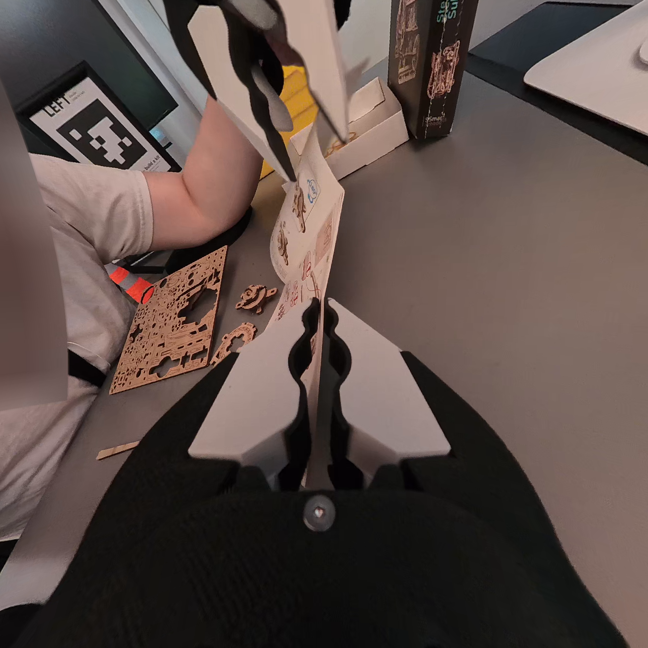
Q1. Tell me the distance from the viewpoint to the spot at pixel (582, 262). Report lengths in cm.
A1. 15.1 centimeters

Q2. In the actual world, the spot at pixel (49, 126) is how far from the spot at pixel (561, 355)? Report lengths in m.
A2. 1.123 meters

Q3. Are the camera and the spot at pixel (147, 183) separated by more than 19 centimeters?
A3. yes

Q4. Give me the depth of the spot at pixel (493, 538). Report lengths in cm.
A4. 4.7 centimeters

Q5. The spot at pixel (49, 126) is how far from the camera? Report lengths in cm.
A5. 69.6 centimeters

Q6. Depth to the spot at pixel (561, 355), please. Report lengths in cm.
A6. 13.2 centimeters

